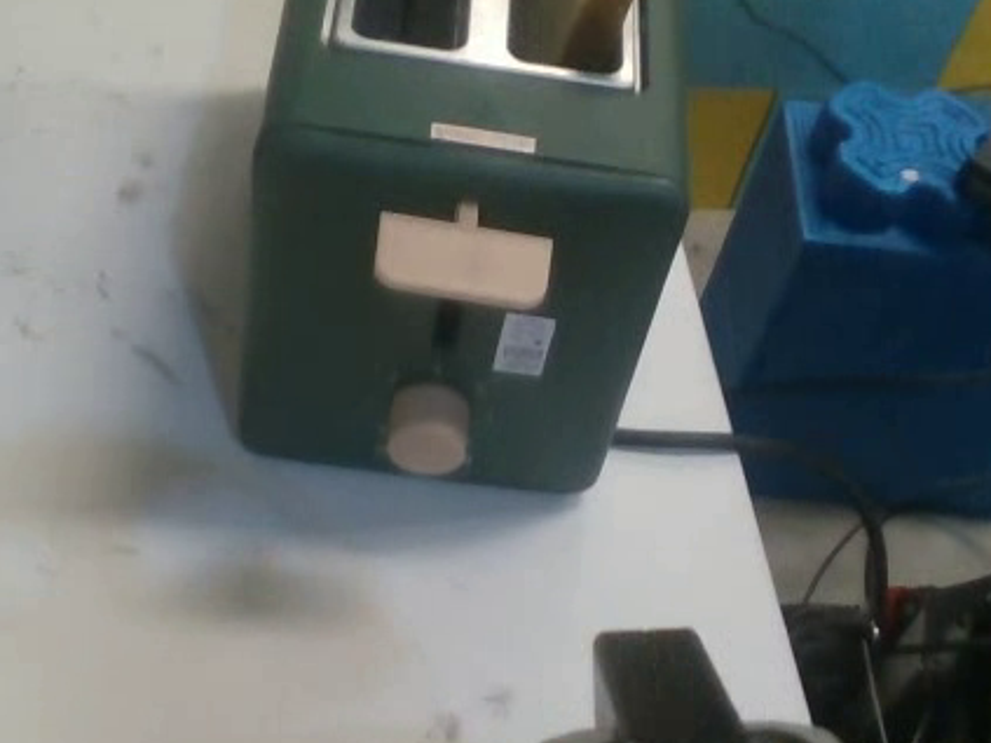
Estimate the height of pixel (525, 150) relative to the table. It's 15.6 cm up.
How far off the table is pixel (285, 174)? Its height is 14.3 cm.
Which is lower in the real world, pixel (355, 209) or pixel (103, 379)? Pixel (103, 379) is lower.
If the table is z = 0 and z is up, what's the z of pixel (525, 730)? Its height is 0.0 cm.
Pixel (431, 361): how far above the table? It's 7.1 cm up.
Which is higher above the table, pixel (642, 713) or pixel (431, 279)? Pixel (642, 713) is higher.
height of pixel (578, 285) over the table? Its height is 11.5 cm.
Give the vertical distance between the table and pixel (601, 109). Its height is 15.6 cm.
